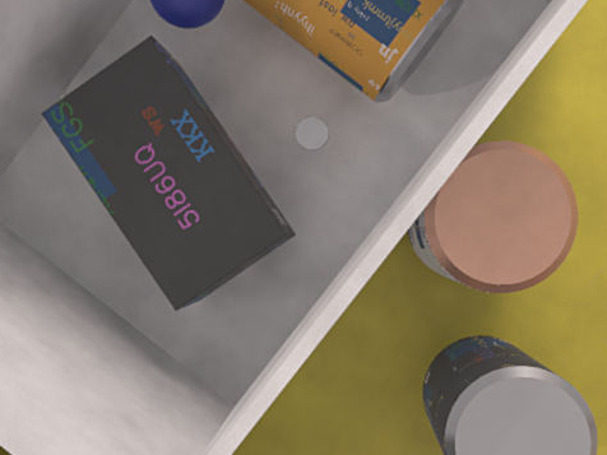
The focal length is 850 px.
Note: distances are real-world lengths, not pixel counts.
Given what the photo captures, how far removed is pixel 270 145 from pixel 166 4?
0.103 meters

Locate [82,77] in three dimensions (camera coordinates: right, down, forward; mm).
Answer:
(-128, -87, 495)

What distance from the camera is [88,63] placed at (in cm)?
49.5

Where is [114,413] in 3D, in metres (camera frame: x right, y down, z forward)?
(-0.079, 0.078, 0.352)

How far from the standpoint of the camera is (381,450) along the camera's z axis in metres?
0.487

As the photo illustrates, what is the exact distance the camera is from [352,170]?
486 millimetres

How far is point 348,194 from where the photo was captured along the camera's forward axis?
0.486 metres

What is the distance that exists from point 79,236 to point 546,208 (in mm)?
269

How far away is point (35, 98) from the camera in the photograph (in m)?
0.468

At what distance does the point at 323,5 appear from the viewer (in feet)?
1.377

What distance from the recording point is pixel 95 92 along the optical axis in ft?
1.389

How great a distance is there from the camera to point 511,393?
1.190 feet

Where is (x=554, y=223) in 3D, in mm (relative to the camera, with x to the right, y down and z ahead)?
(107, -2, 362)

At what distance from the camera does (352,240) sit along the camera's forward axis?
48.6 cm
